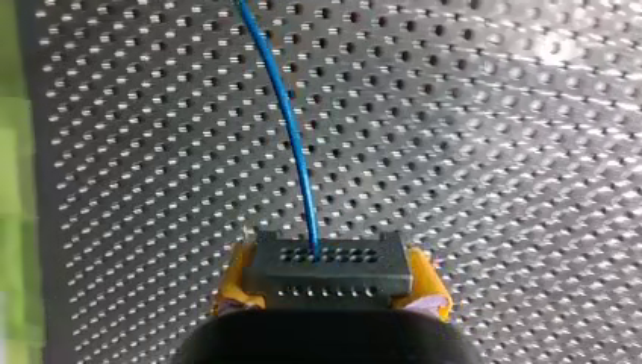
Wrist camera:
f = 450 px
**Tell me the distance between the camera and pixel (x=594, y=140). I need it in cm.**
about 33.4 centimetres

**What's the camera depth reading for pixel (x=96, y=288)? I need it in cm.**
about 43.6 centimetres

**Estimate how far from the lens pixel (x=601, y=55) is. I need it in cm.**
about 31.2 centimetres

**From where the camera is, is pixel (x=261, y=219) the more distant one compared to pixel (x=14, y=293)?**
no

**How long would a straight line from pixel (x=601, y=55) to pixel (x=67, y=348) be? I need it in cm.**
about 54.2 centimetres

